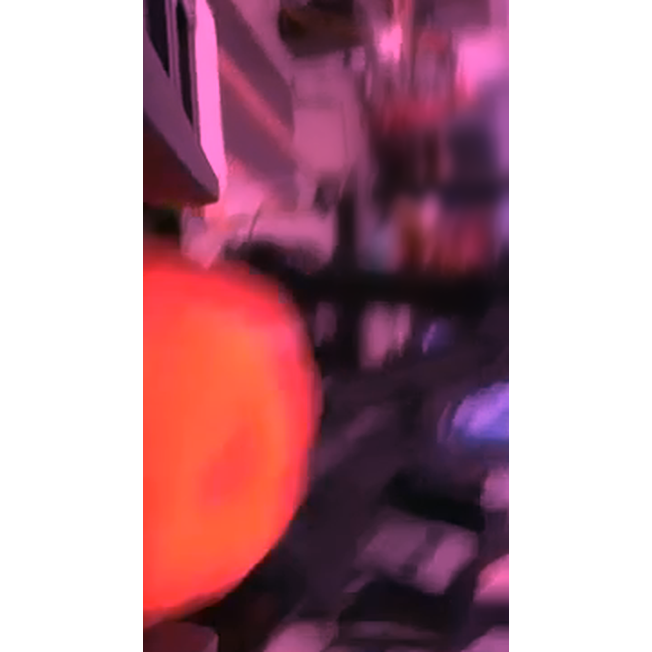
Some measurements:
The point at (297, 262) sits 0.598 meters from the camera.
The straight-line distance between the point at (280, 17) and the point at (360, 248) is 3.478 meters.
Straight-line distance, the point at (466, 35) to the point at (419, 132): 0.780 meters.
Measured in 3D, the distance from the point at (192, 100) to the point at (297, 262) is 0.276 meters.
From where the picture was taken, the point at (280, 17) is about 3.983 meters away.
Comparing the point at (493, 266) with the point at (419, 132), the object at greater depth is the point at (419, 132).
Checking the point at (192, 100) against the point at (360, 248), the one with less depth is the point at (192, 100).
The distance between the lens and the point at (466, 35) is 4.728 meters.
